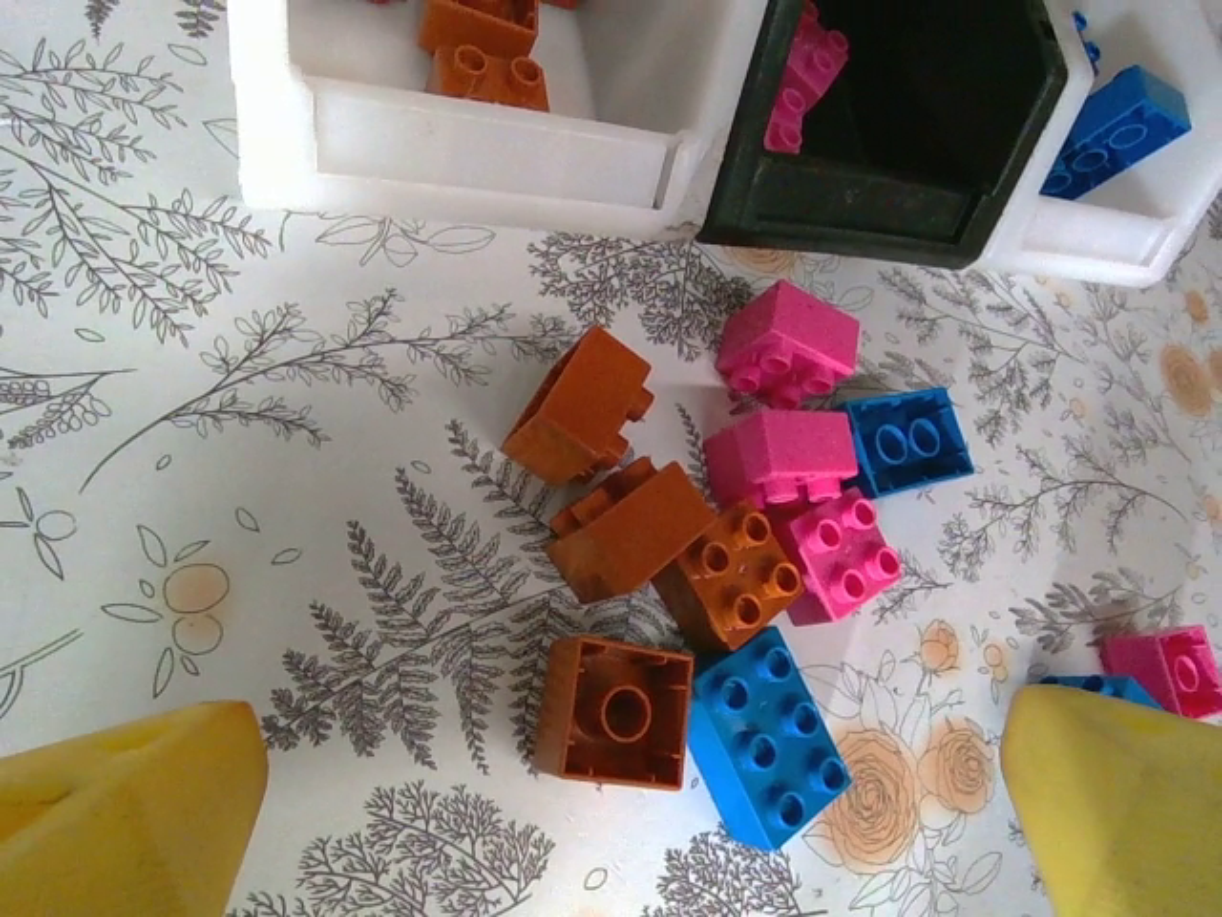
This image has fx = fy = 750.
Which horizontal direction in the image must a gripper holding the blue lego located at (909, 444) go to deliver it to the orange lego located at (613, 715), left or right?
left

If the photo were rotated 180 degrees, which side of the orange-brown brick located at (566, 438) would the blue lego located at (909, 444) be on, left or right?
left

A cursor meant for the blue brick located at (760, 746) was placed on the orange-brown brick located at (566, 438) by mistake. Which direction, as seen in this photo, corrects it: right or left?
right

